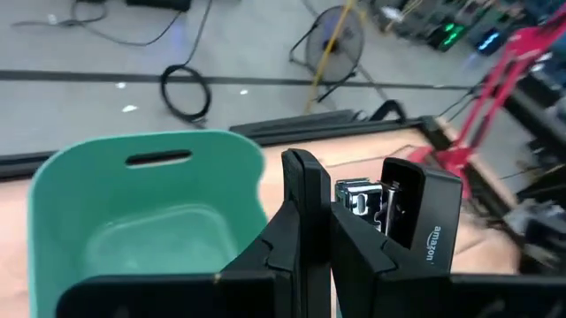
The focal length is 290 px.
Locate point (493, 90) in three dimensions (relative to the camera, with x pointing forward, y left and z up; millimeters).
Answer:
(576, -424, 145)

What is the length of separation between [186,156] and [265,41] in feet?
8.006

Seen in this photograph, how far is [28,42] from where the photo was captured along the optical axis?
4.971 ft

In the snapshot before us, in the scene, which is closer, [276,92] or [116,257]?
[116,257]

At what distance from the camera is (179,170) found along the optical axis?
0.965ft

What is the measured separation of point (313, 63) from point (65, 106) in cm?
169.7

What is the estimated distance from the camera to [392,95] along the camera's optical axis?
2886 mm

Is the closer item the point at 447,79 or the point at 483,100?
the point at 483,100

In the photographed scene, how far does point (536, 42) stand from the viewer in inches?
18.26

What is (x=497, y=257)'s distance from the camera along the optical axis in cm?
55.1

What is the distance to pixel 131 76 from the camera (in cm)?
164.2

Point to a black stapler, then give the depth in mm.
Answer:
(416,212), 131 mm

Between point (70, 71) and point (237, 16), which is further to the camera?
point (237, 16)

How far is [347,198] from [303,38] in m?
2.580

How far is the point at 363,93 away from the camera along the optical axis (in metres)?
2.682

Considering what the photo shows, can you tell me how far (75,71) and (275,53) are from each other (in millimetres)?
1465

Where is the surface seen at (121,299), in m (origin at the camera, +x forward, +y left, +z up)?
(0.036, 0.021, -0.018)

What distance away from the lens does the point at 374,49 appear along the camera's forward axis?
11.393 ft
